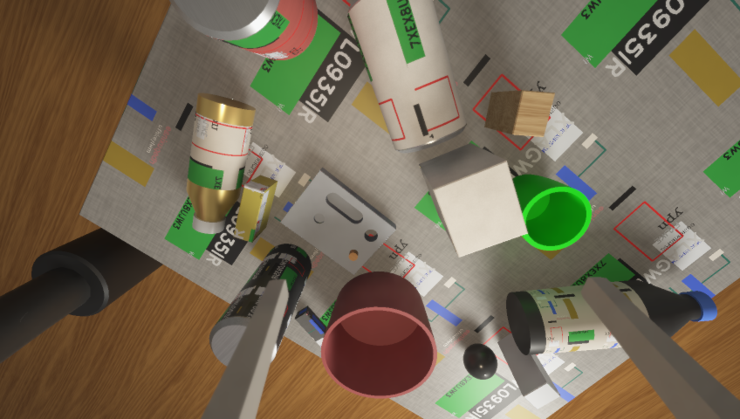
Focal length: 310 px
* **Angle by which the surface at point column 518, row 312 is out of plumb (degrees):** 0
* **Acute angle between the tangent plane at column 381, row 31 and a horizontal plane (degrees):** 23
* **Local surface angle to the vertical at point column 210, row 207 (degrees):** 58
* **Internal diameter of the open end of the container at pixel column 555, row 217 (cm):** 5
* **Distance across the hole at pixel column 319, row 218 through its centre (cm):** 1
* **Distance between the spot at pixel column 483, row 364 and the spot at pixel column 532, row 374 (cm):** 5
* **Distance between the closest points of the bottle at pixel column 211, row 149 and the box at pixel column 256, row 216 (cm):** 1
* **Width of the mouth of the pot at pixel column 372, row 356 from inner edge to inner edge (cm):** 11
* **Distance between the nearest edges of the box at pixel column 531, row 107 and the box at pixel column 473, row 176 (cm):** 2
